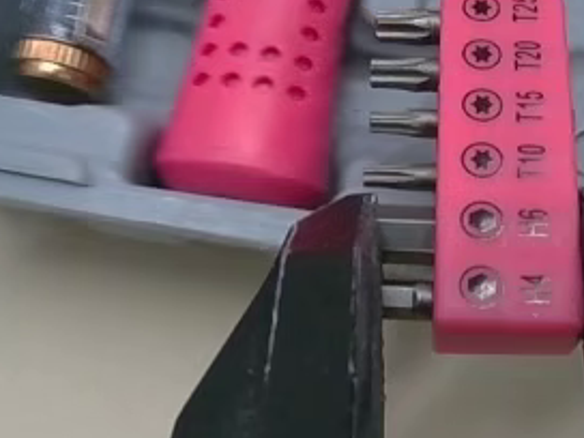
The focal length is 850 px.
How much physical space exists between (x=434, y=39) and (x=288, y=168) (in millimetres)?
26

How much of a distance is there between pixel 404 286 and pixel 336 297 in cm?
2.4

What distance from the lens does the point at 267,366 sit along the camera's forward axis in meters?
0.068

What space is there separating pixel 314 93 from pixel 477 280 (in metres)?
0.037

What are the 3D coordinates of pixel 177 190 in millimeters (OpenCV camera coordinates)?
(-15, -4, 115)

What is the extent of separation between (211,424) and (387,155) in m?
0.057

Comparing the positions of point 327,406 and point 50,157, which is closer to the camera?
point 327,406

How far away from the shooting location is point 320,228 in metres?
0.088

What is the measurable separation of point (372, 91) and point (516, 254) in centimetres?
4.0

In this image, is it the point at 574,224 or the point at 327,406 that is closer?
the point at 327,406

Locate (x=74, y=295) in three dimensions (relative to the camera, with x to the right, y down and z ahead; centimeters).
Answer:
(-2.9, 1.0, 12.1)

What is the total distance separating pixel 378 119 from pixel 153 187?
0.032 meters

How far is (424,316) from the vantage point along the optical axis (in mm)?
93

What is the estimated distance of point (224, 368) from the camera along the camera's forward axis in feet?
0.228

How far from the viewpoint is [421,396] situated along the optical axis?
0.102 m

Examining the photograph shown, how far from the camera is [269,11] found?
0.112 meters

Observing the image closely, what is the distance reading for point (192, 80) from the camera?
0.114 m

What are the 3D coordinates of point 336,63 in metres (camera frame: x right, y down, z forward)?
(0.006, -0.022, 0.118)

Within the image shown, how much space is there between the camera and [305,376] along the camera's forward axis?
6.6 cm

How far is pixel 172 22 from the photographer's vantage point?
0.127 meters
